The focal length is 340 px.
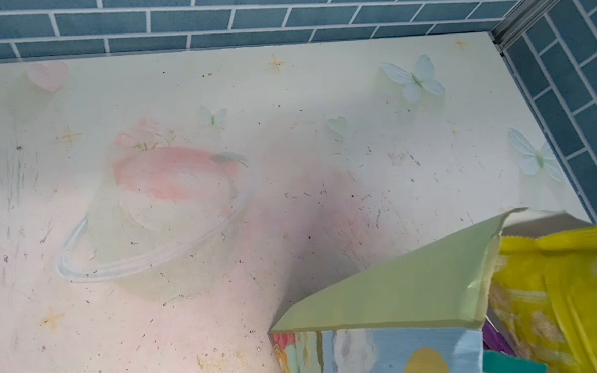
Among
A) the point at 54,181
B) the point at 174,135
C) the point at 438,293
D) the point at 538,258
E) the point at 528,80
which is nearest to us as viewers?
the point at 438,293

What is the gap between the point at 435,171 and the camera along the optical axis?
23.62 inches

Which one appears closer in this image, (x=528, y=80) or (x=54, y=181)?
(x=54, y=181)

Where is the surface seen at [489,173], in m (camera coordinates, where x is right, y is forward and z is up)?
(0.298, 0.642, 0.014)

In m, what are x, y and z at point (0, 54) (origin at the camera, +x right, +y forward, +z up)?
(-0.412, 0.414, 0.175)

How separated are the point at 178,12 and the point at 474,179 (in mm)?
515

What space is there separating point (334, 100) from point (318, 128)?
61 millimetres

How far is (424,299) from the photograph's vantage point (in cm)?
21.3

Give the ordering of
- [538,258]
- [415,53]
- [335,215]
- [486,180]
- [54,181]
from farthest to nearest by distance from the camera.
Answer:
[415,53] → [486,180] → [335,215] → [54,181] → [538,258]

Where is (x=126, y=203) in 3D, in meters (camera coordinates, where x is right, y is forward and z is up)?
(-0.216, 0.391, -0.020)

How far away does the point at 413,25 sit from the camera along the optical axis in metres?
0.70

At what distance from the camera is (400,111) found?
624mm

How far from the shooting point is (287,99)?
549mm

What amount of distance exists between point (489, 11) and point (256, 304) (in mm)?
668

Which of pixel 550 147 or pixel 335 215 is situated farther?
pixel 550 147

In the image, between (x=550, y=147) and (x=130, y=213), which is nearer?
(x=130, y=213)

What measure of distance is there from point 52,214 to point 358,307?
13.80 inches

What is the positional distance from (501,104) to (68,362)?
77.2 cm

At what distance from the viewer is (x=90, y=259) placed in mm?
350

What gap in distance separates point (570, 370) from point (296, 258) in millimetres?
266

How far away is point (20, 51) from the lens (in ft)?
1.38

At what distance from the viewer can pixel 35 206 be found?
0.35 m

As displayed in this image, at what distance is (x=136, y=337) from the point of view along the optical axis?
13.31 inches
